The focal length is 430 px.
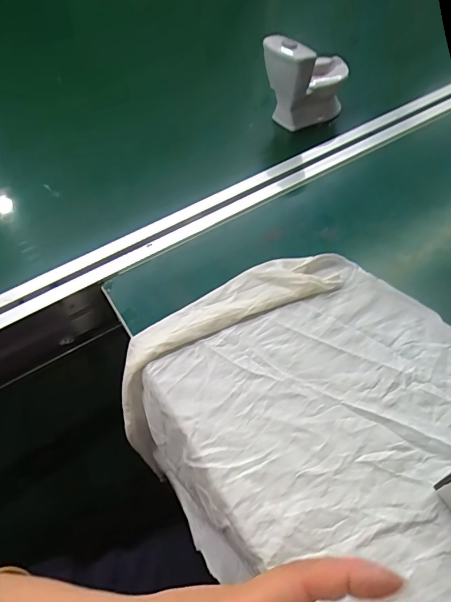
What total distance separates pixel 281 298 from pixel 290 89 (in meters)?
0.27

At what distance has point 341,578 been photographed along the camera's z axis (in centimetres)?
19.5

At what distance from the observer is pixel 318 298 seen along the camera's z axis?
381 mm

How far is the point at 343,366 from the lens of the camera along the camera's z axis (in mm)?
342

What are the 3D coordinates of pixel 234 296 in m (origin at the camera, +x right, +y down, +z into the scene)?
(0.008, -0.004, 0.382)

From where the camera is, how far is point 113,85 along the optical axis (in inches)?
25.87

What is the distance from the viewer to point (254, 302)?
37.6cm

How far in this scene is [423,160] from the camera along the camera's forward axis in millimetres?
1498

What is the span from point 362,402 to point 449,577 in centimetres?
11.5

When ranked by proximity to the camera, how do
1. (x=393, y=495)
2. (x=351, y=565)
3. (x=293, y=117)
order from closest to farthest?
(x=351, y=565), (x=393, y=495), (x=293, y=117)

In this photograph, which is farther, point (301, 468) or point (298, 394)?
point (298, 394)

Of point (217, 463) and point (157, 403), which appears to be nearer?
point (217, 463)

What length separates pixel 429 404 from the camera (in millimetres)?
322

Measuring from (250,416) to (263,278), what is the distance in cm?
12.4

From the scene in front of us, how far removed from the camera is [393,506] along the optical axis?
28.3 centimetres

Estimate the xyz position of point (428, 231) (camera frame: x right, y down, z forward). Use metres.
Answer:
(0.736, -0.251, 1.571)

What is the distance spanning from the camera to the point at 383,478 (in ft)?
0.96

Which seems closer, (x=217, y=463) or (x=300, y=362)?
(x=217, y=463)

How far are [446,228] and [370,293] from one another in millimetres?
1385

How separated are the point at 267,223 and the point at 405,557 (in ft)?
1.19

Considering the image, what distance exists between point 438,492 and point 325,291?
0.571 feet

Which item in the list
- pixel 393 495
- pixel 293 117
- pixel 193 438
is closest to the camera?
pixel 393 495

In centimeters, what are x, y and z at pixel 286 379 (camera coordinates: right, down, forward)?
(4.8, 6.2, 34.0)
